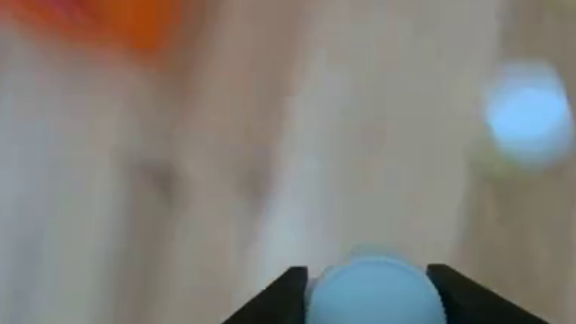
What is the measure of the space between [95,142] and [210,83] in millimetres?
68

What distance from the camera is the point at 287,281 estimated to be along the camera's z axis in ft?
0.316

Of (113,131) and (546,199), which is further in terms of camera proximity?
(113,131)

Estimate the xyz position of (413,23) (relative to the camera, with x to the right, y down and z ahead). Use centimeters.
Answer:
(6.0, -6.5, 23.3)

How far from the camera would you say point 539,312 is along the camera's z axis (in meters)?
0.194

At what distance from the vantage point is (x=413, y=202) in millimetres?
216

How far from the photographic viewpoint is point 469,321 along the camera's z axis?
7.5 centimetres

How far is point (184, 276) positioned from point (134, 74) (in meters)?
0.109

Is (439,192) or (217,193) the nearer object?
(439,192)

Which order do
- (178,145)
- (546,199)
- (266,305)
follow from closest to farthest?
1. (266,305)
2. (546,199)
3. (178,145)

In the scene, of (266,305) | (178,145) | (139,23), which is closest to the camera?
(266,305)

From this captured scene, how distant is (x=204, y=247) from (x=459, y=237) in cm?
12.0

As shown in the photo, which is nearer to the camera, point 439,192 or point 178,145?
point 439,192

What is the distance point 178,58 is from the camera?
10.29 inches

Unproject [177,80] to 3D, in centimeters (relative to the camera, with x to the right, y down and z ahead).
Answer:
(-5.6, -4.1, 25.9)

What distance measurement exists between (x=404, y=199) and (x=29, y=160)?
19.9 cm

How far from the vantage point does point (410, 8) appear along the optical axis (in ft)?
0.772

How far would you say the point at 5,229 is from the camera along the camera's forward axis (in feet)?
0.878

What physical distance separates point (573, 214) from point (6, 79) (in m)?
0.298

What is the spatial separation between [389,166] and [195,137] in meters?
0.098

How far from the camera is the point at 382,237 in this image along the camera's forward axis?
21.7 cm

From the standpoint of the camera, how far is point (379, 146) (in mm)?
226

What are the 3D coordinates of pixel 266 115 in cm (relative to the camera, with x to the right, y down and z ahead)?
(-1.0, -2.2, 24.3)
